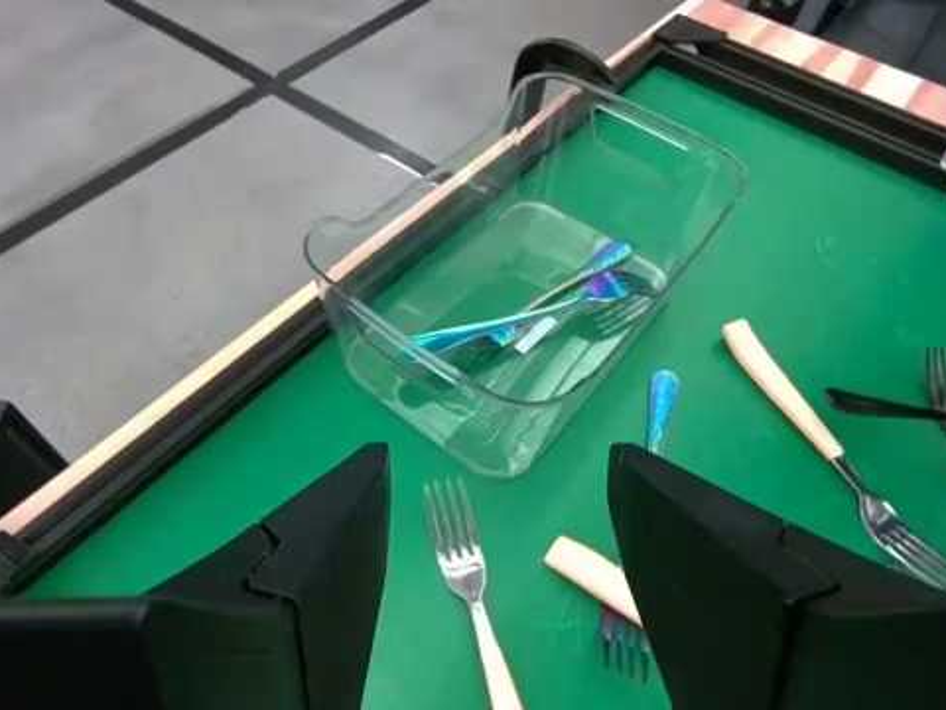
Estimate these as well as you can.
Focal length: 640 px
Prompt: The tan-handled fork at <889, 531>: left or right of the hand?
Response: Right

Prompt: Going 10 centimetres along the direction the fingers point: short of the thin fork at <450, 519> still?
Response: Yes

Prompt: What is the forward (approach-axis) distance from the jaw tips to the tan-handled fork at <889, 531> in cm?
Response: 22.2 centimetres

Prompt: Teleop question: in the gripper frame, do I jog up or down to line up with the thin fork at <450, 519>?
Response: Down

